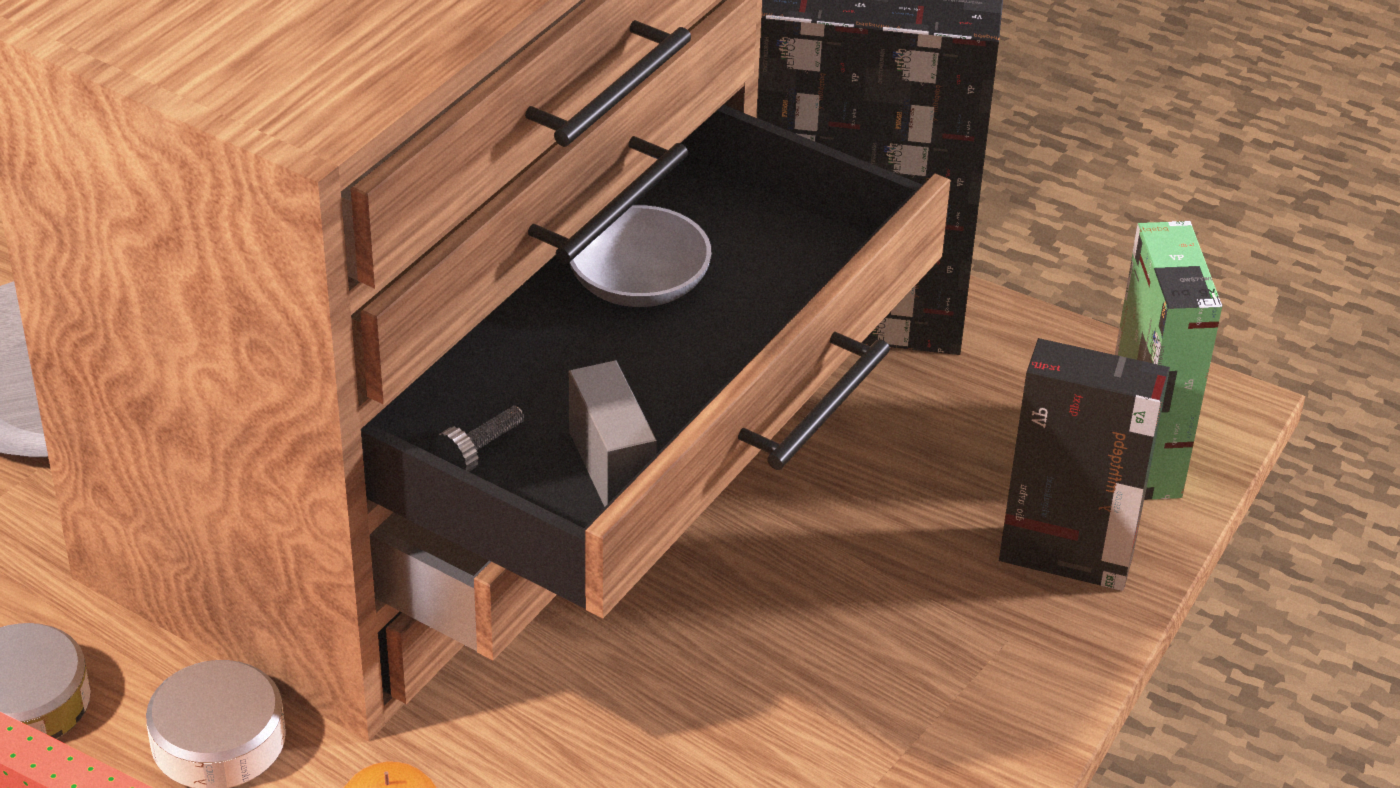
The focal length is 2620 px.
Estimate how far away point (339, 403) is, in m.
1.482
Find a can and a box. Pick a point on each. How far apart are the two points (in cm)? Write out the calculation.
Can: at (216, 724), depth ≈ 163.9 cm
Box: at (608, 427), depth ≈ 154.2 cm
Offset across the image ≈ 31.2 cm
Depth offset = 163.9 − 154.2 = 9.7 cm
Distance = √(offset across the image² + depth offset²) = √(31.2² + 9.7²) = 32.7 cm
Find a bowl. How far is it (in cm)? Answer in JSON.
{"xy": [644, 258], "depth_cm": 173.5}
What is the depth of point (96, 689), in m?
1.704
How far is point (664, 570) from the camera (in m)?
1.797
